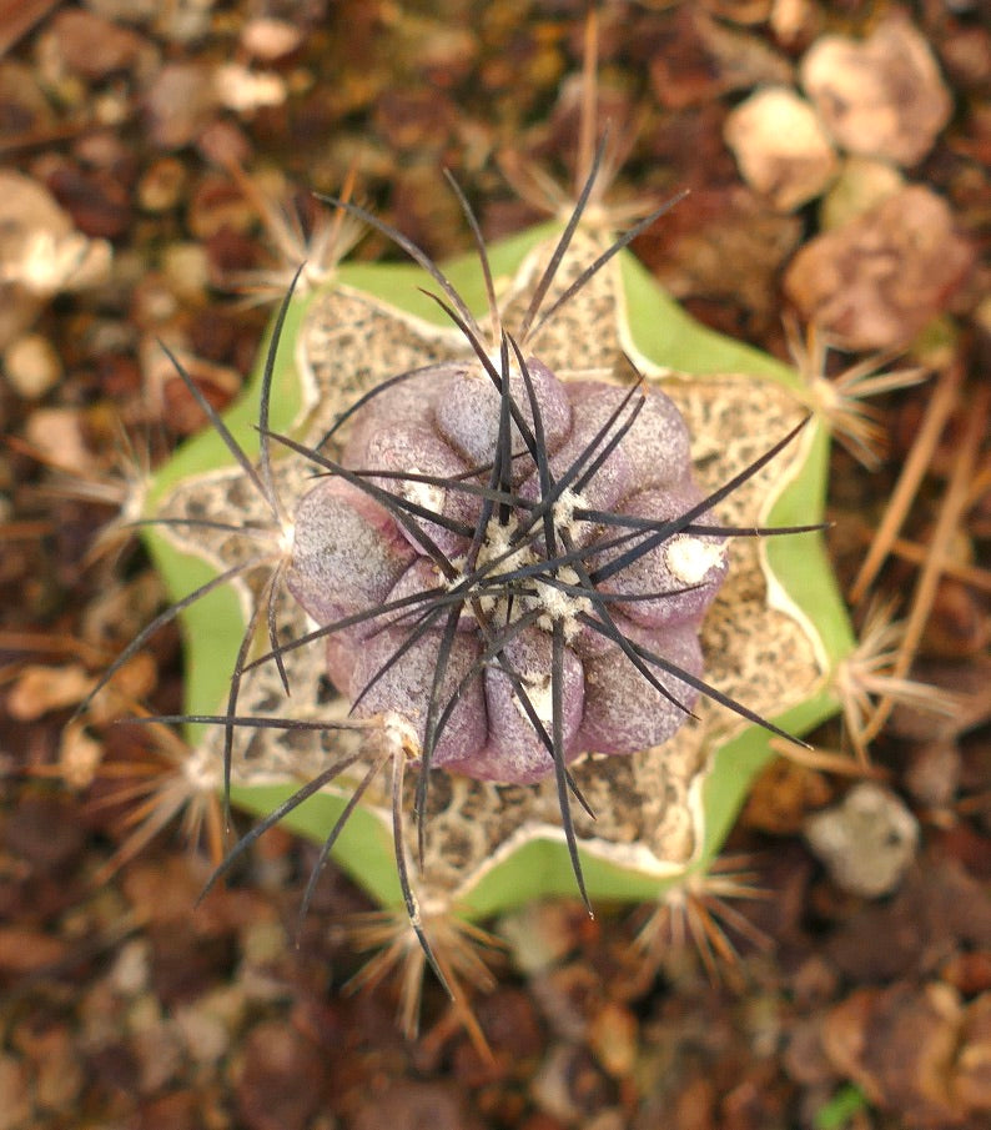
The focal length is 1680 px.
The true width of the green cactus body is 2 inches.
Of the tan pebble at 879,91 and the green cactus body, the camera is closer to the green cactus body.
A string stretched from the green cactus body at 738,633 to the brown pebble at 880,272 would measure 2 inches.
